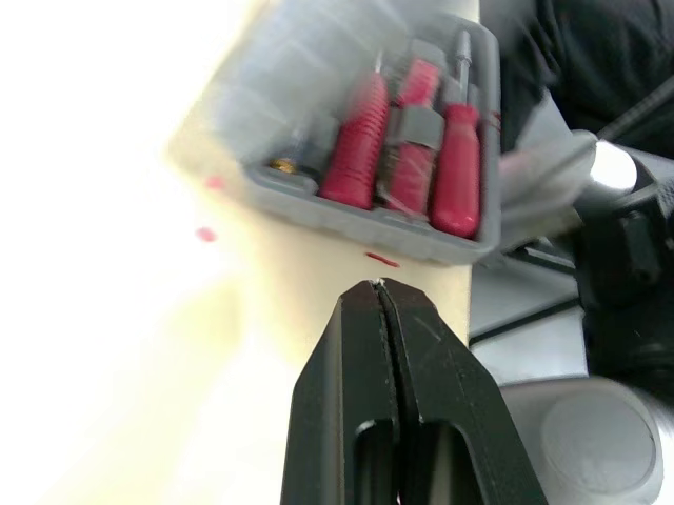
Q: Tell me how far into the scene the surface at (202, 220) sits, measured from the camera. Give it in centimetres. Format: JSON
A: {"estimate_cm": 17.0}
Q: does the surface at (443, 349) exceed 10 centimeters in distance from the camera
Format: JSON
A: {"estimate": false}
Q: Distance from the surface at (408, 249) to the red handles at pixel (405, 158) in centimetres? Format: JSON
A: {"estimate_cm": 4.8}
